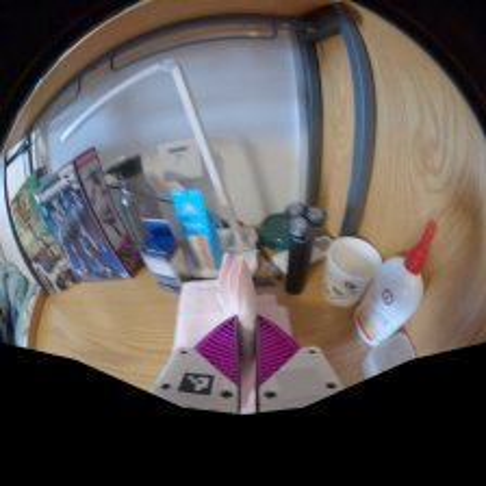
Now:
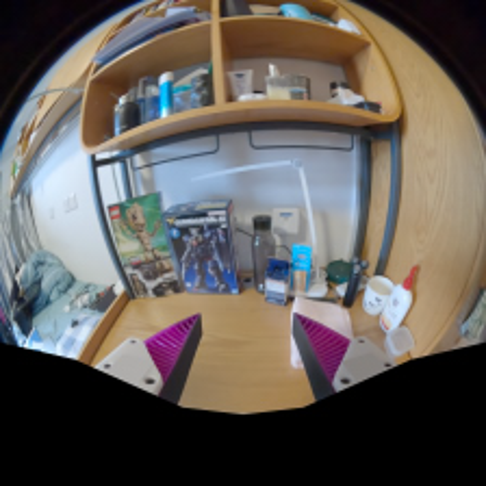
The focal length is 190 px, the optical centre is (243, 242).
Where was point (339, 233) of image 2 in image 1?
[278, 171]
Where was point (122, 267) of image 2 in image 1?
[30, 263]
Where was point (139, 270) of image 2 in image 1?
[39, 262]
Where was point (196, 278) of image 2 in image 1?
[81, 263]
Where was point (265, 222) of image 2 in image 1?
[126, 165]
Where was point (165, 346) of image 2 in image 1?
on the gripper
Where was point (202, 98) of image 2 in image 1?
out of view
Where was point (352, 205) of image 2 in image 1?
[295, 128]
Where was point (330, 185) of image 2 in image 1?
[254, 101]
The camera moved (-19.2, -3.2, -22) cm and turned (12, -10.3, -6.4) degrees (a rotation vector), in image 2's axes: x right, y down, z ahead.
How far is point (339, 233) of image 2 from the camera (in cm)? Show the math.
Match in image 1: (278, 171)
Lens distortion: too large to triangulate
Depth ~ 68.1 cm
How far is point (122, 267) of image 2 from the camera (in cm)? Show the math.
Match in image 1: (30, 263)
Lens distortion: too large to triangulate
Depth ~ 58.3 cm
